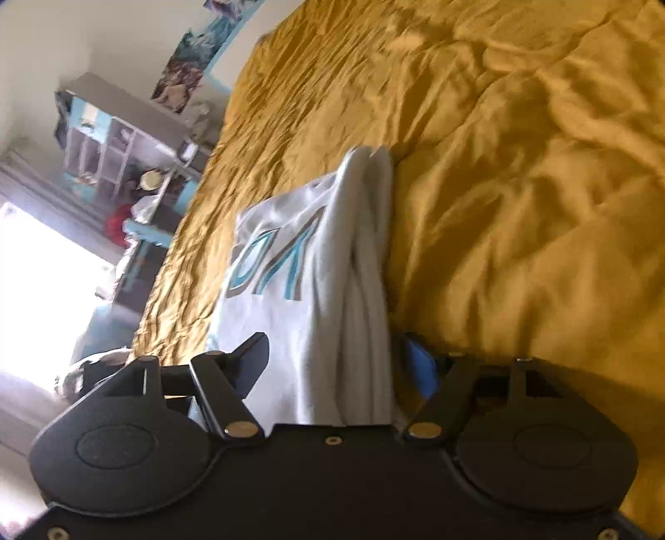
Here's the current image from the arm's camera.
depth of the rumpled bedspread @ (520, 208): 12 cm.
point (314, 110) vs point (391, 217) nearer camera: Point (391, 217).
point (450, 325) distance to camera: 12 cm.
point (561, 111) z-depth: 12 cm.
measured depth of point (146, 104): 167 cm.
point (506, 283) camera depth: 11 cm.
